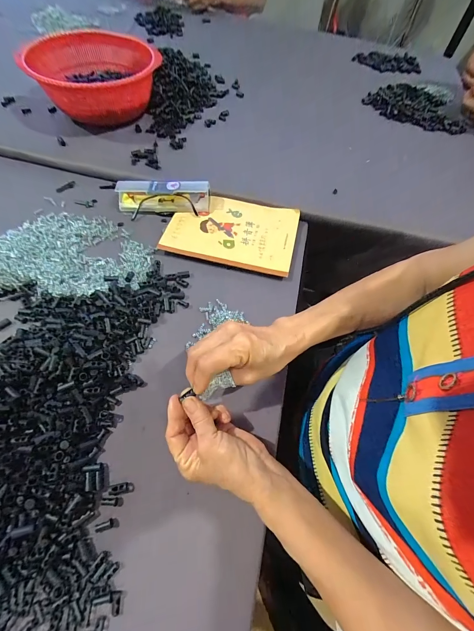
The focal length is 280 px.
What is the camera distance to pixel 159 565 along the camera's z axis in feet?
0.83

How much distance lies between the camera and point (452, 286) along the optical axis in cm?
22.2

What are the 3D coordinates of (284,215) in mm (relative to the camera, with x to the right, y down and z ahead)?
(86, -172, 497)

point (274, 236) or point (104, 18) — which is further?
point (104, 18)

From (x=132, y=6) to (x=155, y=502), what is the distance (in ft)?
4.61

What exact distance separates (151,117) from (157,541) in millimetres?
733

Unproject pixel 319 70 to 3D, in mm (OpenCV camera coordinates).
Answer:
(247, -710, 849)

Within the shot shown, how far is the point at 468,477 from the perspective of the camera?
5.70 inches

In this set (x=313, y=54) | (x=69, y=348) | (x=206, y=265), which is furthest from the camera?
(x=313, y=54)

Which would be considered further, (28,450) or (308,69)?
(308,69)

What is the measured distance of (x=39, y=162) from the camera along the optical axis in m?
0.56

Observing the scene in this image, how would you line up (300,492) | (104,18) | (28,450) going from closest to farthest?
(300,492) → (28,450) → (104,18)

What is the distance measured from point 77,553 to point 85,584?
2.6 centimetres

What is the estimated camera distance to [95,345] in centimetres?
34.6

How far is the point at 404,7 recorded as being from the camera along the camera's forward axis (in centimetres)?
181.8

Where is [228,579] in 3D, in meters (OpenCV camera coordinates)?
(-0.007, 0.249, 0.244)

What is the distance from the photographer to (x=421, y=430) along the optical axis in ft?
0.63

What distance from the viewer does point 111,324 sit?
0.36 metres

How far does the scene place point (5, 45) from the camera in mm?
853

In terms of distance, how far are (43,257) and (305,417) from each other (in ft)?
1.47

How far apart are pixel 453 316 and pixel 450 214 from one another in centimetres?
78.3

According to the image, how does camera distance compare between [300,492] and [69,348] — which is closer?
[300,492]

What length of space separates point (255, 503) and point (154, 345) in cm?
22.5
